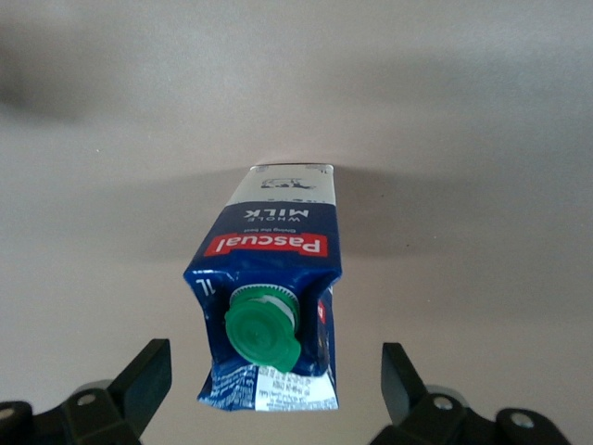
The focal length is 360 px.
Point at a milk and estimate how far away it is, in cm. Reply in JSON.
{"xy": [271, 306], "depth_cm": 14.2}
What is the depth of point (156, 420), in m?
0.464
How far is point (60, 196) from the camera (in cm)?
34.6
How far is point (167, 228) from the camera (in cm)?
35.5
